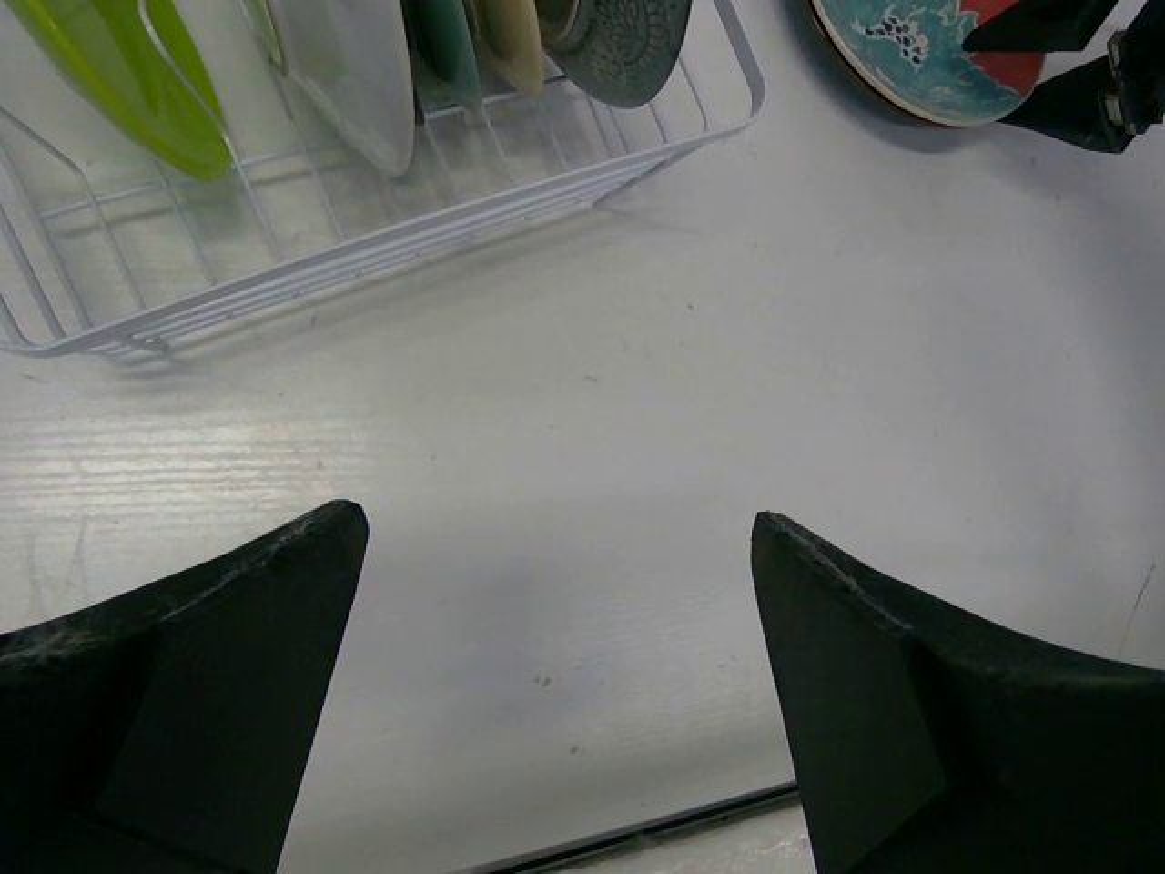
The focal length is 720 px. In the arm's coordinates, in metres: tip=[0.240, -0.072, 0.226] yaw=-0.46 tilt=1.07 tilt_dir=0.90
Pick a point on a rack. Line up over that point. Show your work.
Rack: at (128, 255)
Spot straight below the gripper: (409, 536)
Error right in the picture ≈ -0.130 m
Error up in the picture ≈ 0.121 m
Picture right, in the arm's axes = (cos(yaw), sin(yaw)) = (cos(-0.46), sin(-0.46)) = (0.896, -0.444)
Picture up, in the arm's axes = (-sin(yaw), cos(yaw)) = (0.444, 0.896)
Move = error right * picture right + error up * picture up = -0.130 * (0.896, -0.444) + 0.121 * (0.444, 0.896) = (-0.063, 0.166) m
New position = tip + move = (0.240, -0.072) + (-0.063, 0.166) = (0.177, 0.094) m
Distance to move = sqrt((-0.063)^2 + 0.166^2) = 0.178 m
Already lined up (within 0.02 m)? 0.178 >= 0.02, so no
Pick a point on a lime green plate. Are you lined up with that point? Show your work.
Lime green plate: at (99, 44)
Spot straight below the gripper: (409, 536)
Error right in the picture ≈ -0.123 m
Error up in the picture ≈ 0.158 m
Picture right, in the arm's axes = (cos(yaw), sin(yaw)) = (cos(-0.46), sin(-0.46)) = (0.896, -0.444)
Picture up, in the arm's axes = (-sin(yaw), cos(yaw)) = (0.444, 0.896)
Move = error right * picture right + error up * picture up = -0.123 * (0.896, -0.444) + 0.158 * (0.444, 0.896) = (-0.040, 0.196) m
New position = tip + move = (0.240, -0.072) + (-0.040, 0.196) = (0.200, 0.124) m
Distance to move = sqrt((-0.040)^2 + 0.196^2) = 0.200 m
Lined up (within 0.02 m)? 0.200 >= 0.02, so no
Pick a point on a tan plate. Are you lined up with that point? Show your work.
Tan plate: at (506, 31)
Spot straight below the gripper: (409, 536)
Error right in the picture ≈ 0.015 m
Error up in the picture ≈ 0.202 m
Picture right, in the arm's axes = (cos(yaw), sin(yaw)) = (cos(-0.46), sin(-0.46)) = (0.896, -0.444)
Picture up, in the arm's axes = (-sin(yaw), cos(yaw)) = (0.444, 0.896)
Move = error right * picture right + error up * picture up = 0.015 * (0.896, -0.444) + 0.202 * (0.444, 0.896) = (0.103, 0.174) m
New position = tip + move = (0.240, -0.072) + (0.103, 0.174) = (0.343, 0.102) m
Distance to move = sqrt(0.103^2 + 0.174^2) = 0.202 m
Lined up (within 0.02 m)? 0.202 >= 0.02, so no
